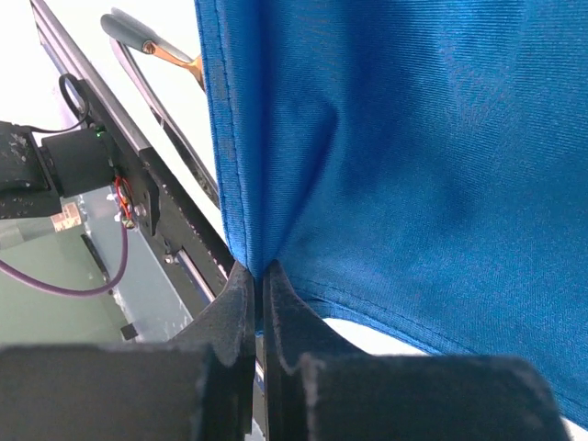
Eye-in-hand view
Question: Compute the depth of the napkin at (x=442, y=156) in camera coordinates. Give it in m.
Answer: I'd estimate 0.124m.

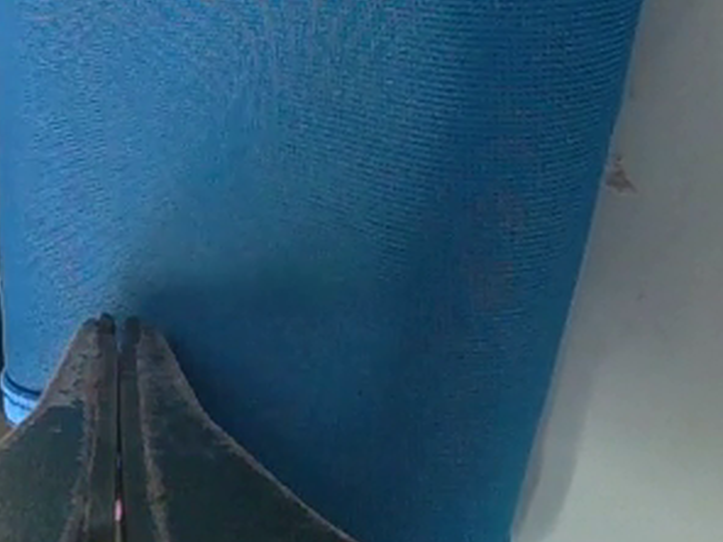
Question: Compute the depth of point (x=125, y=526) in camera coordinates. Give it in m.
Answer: I'd estimate 0.081m.

